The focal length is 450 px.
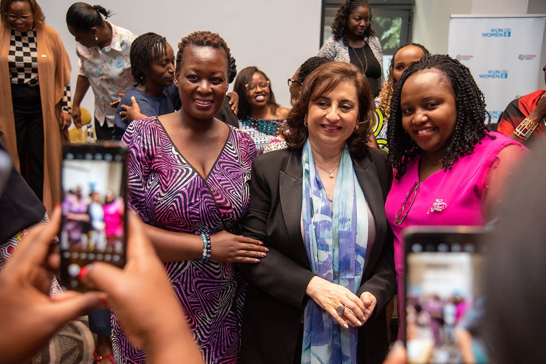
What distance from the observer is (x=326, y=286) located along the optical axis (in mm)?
1734

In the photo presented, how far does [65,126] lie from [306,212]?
9.70 feet

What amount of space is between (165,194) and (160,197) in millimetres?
23

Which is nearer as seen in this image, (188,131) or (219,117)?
(188,131)

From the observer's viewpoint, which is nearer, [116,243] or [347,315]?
[116,243]

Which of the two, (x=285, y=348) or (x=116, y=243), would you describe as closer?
(x=116, y=243)

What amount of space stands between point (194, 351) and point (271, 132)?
276cm

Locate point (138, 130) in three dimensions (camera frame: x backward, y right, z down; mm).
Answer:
(-1828, -551, -210)

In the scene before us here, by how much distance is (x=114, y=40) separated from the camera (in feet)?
12.5

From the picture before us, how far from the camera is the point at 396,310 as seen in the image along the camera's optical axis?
11.0ft

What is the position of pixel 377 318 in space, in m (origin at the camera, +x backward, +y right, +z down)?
(-1.87, 0.44, 0.57)

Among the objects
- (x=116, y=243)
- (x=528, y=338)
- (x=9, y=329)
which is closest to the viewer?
(x=528, y=338)

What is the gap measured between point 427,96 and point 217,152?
2.87 ft

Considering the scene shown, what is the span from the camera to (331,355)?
1.83 meters

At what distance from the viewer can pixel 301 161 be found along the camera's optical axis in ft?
6.42

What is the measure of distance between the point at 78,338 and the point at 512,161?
2886mm

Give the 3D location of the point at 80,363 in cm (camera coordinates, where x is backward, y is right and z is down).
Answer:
(-277, -119, 113)

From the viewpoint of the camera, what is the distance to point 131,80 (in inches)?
157

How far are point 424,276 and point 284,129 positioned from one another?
1547mm

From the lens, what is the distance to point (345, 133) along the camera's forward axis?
1.92m

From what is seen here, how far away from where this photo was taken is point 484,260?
0.52 metres

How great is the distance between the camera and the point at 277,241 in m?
1.81

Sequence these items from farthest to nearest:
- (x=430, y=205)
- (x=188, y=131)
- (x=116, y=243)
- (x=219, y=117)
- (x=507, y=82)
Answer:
(x=507, y=82), (x=219, y=117), (x=188, y=131), (x=430, y=205), (x=116, y=243)
